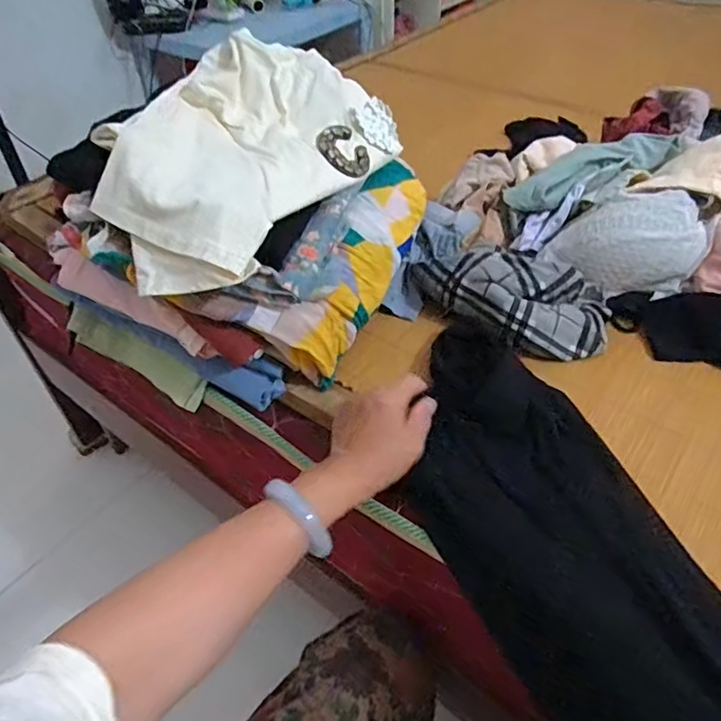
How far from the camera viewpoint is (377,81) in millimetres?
1386

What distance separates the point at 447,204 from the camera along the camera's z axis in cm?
75.4

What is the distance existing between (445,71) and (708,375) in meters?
1.22

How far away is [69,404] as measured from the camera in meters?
1.34

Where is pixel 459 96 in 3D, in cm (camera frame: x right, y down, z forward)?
(25.4, -67.5, 144.1)

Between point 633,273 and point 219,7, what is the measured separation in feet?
6.94

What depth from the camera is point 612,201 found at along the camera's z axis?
63.5 centimetres

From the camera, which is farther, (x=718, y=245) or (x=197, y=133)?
(x=718, y=245)

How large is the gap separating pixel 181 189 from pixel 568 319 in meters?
0.41

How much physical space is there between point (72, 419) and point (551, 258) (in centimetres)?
118.6

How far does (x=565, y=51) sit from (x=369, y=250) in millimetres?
1374

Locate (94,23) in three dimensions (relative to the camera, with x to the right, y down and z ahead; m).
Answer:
(-1.024, -1.298, 2.173)

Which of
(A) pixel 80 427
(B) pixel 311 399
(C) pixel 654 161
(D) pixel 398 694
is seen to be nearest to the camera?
(D) pixel 398 694

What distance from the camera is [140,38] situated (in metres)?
2.12

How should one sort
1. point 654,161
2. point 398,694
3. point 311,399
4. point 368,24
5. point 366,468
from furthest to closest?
point 368,24 → point 654,161 → point 311,399 → point 398,694 → point 366,468

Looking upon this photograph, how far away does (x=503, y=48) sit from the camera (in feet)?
5.21

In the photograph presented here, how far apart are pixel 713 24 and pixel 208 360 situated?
166.7 centimetres

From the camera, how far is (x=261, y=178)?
1.681 ft

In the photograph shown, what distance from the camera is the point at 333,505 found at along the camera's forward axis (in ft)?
1.43

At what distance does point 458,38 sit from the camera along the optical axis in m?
1.60

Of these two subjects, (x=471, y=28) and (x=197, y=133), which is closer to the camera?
(x=197, y=133)

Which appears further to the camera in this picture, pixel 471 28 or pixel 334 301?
pixel 471 28

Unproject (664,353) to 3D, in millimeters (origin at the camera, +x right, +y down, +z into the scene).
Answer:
(334, -8, 619)
